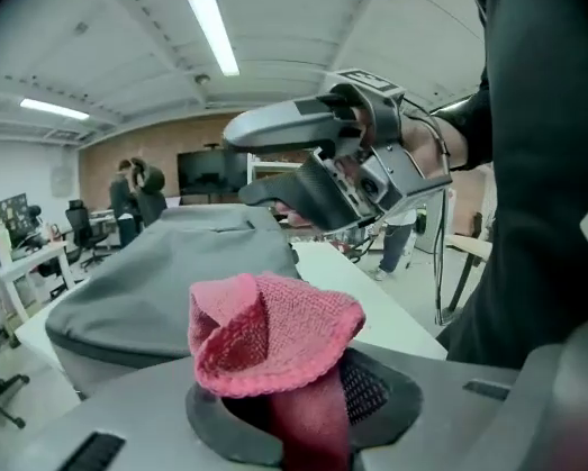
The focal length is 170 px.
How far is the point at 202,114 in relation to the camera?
2.679 metres

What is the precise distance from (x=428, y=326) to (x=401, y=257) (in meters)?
1.945

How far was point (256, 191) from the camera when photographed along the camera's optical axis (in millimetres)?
178

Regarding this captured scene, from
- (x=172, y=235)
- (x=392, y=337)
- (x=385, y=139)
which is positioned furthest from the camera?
(x=172, y=235)

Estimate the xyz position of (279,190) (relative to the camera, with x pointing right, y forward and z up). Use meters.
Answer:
(-0.015, 0.176, 0.047)

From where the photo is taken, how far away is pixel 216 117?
279.4 cm

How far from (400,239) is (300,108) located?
2.383 m

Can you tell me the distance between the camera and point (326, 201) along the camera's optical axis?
0.170m

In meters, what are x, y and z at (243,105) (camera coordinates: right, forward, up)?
(-0.947, 2.757, 2.449)

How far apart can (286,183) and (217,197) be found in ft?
10.342

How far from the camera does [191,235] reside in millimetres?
287

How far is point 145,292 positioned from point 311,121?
24.3 centimetres

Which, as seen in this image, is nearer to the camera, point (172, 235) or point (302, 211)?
point (302, 211)

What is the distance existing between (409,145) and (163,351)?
10.67 inches

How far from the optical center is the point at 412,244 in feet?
10.069

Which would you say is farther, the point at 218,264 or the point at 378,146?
the point at 218,264

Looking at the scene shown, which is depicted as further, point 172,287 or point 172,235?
point 172,235

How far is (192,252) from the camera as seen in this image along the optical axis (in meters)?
0.251

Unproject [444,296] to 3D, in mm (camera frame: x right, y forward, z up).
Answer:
(1908, 1615, -724)

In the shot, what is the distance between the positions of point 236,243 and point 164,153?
387.7cm

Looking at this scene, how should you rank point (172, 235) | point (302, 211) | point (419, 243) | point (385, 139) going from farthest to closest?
point (419, 243) > point (172, 235) > point (302, 211) > point (385, 139)

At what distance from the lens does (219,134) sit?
2869 mm

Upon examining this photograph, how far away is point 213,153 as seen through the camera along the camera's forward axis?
2.538 meters
